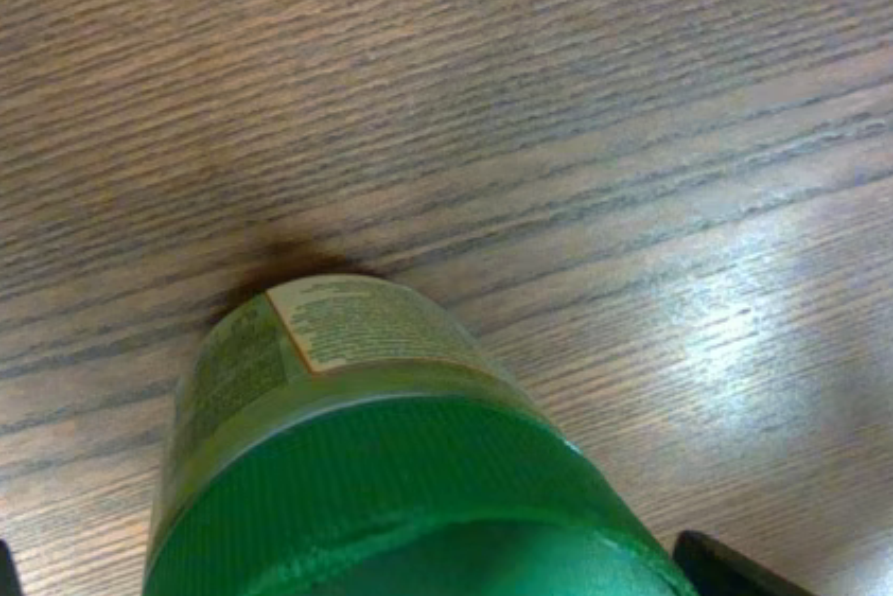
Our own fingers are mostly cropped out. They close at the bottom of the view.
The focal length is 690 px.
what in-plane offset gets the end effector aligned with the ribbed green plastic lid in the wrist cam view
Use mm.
right: 7, then up: 26
